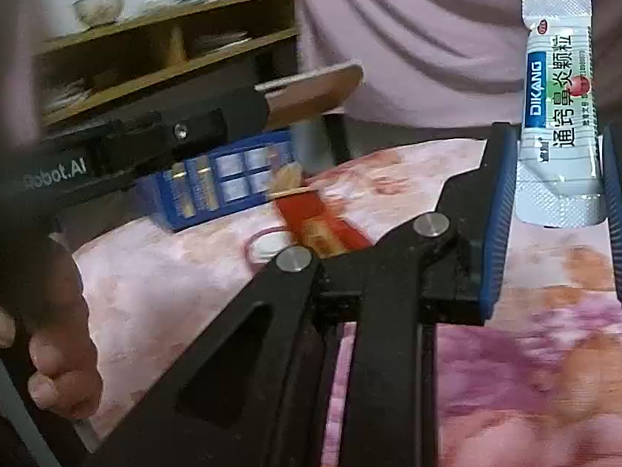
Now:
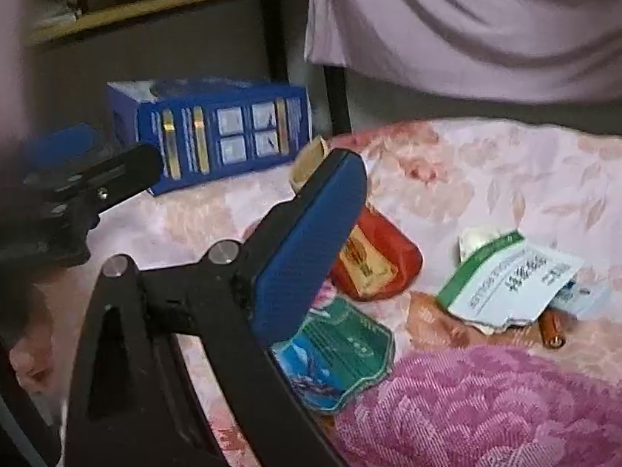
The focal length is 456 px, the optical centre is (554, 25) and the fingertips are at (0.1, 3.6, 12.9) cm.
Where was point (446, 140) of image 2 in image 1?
[407, 160]
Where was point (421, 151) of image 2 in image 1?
[386, 171]
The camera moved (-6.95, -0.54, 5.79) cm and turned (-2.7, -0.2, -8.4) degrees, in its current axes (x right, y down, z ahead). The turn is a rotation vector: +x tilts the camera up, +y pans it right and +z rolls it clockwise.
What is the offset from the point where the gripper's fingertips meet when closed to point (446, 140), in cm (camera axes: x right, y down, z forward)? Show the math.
Same point in image 1: (407, 160)
Lens distortion: too large to triangulate
Estimated depth ≈ 36.5 cm
Right of the camera ≈ -9.1 cm
Down from the camera ≈ 9.7 cm
From the fingertips = (right, down, depth) - fingertips = (-9.1, 9.7, 36.5) - (0.1, 3.6, 12.9) = (-9.2, 6.1, 23.6) cm
Is that point where the fingertips would close? no
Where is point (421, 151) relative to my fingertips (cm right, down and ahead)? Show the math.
Same point in image 1: (386, 171)
Lens distortion: too large to triangulate
Estimated depth ≈ 35.2 cm
Right of the camera ≈ -10.9 cm
Down from the camera ≈ 10.3 cm
From the fingertips = (right, down, depth) - fingertips = (-10.9, 10.3, 35.2) - (0.1, 3.6, 12.9) = (-11.0, 6.7, 22.3) cm
Is that point where the fingertips would close? no
